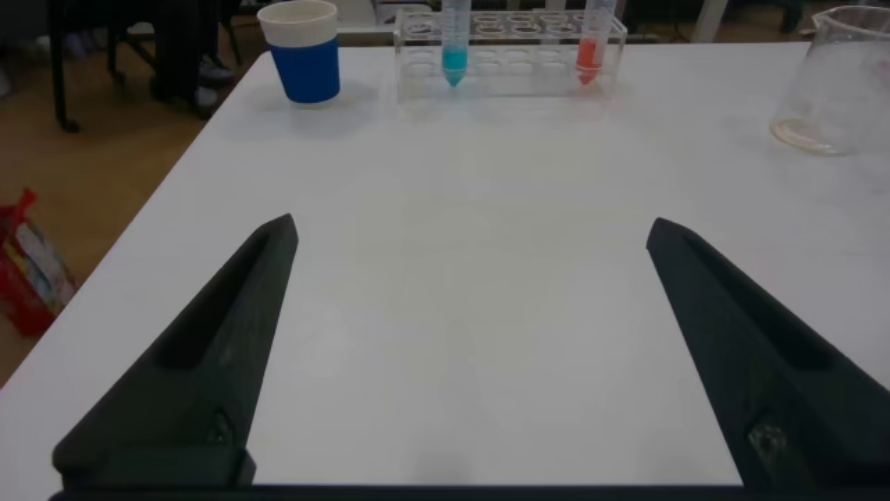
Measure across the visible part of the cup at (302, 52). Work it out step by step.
True size ≈ 6.3 cm
Endpoints: (271, 53), (337, 51)
Size in pixels = sqrt((337 - 271)^2 + (53 - 51)^2) = 66 px
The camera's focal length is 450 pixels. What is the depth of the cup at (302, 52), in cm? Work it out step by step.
Depth = focal length * true size / size in pixels = 450 * 6.3 / 66 = 43.0 cm
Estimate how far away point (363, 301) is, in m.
0.289
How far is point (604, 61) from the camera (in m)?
0.533
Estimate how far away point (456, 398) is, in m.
0.240
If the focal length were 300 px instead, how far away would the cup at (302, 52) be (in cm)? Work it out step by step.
Depth = focal length * true size / size in pixels = 300 * 6.3 / 66 = 28.6 cm
